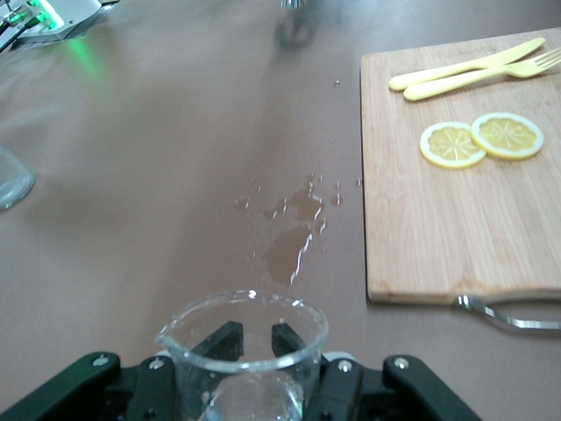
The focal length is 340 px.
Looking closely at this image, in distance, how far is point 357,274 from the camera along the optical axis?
0.912 feet

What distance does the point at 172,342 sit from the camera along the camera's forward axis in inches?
4.39

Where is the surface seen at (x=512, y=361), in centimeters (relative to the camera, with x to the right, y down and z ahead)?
(14.9, 9.7, 21.7)

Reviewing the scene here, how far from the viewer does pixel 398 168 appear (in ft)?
1.022

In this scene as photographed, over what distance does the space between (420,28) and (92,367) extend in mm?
554

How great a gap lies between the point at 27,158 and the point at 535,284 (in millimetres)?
635

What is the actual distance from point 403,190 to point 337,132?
0.407 ft

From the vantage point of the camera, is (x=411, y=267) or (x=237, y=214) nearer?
(x=411, y=267)

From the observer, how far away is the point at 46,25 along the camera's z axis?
31.28 inches

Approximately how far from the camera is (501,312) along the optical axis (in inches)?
9.19

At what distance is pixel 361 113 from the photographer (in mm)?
395

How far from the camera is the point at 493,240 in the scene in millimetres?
250

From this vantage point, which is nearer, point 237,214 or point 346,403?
point 346,403

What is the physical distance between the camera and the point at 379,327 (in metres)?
0.249

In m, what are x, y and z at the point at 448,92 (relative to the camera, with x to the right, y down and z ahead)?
(0.177, -0.128, 0.359)

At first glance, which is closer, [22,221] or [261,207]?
[261,207]

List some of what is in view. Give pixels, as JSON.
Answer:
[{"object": "beaker", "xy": [245, 352]}]

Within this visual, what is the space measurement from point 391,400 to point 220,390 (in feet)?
0.163
